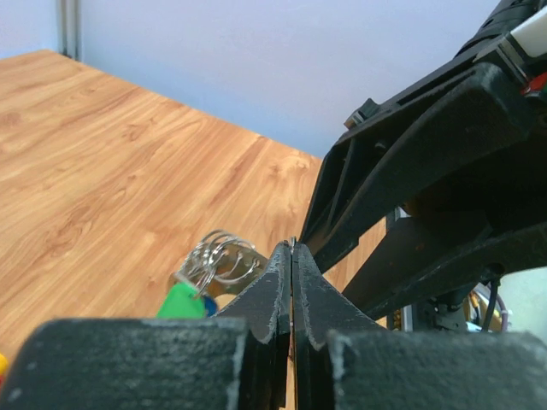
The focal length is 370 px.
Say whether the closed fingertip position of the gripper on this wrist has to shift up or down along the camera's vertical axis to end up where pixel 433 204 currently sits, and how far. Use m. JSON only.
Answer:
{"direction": "up", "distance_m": 0.019}

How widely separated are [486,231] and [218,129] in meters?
0.60

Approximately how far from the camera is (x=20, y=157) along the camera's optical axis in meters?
0.47

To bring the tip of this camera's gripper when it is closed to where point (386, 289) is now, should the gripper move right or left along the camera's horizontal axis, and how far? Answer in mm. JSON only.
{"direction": "right", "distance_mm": 42}

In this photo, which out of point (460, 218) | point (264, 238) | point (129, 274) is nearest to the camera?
point (460, 218)

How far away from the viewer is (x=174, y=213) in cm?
47.6

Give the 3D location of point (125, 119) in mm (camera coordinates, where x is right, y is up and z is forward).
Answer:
(-241, 140, 617)

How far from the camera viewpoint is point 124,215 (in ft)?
1.47

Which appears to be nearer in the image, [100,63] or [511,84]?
[511,84]

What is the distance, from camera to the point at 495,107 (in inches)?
3.81

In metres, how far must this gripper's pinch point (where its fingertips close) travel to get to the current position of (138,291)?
0.27

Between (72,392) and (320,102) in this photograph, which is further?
(320,102)

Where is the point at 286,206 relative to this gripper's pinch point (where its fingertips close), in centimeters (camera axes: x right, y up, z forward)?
(1.3, 1.7, 40.9)

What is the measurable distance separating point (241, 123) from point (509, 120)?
70.9 cm

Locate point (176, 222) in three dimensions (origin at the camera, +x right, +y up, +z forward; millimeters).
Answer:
(-119, -22, 464)

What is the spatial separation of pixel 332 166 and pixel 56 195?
383 mm

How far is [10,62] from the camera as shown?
64.8 cm

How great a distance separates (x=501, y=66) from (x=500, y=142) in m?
0.02

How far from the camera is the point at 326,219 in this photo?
0.17 meters

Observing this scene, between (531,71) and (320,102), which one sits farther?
(320,102)

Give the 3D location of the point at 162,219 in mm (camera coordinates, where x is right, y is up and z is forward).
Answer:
(-135, -18, 461)

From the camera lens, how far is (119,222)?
1.435 ft

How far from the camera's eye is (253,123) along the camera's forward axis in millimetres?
771

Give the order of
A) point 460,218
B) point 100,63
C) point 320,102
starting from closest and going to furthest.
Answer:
point 460,218 → point 320,102 → point 100,63

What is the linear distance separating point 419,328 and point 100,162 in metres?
0.46

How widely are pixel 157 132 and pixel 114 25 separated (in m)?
0.29

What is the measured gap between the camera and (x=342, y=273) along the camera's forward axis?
0.48 metres
